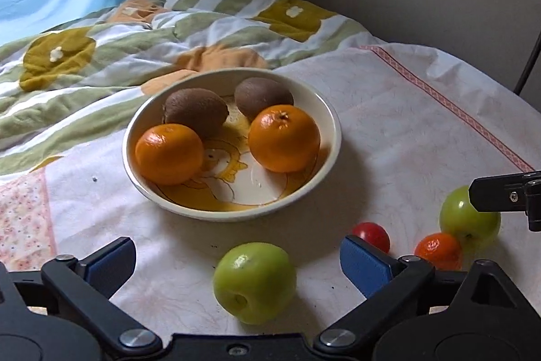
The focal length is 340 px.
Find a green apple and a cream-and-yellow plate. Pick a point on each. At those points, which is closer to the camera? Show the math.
Green apple: pixel (254, 280), depth ≈ 19.8 cm
Cream-and-yellow plate: pixel (232, 189), depth ≈ 29.7 cm
Comparison: 19.8 < 29.7
Answer: green apple
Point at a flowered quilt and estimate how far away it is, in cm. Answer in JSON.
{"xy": [27, 102], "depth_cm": 74.3}
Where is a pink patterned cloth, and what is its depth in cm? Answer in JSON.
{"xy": [4, 224], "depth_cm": 29.3}
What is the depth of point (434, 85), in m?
0.390
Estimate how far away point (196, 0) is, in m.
1.054
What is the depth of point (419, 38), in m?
0.870
